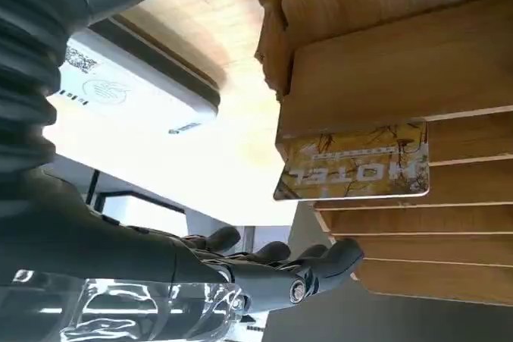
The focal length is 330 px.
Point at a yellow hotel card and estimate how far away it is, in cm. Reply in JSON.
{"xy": [355, 161], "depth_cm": 12.1}
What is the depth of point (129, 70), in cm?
20.1
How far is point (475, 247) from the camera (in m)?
0.182
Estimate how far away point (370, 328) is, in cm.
29.8
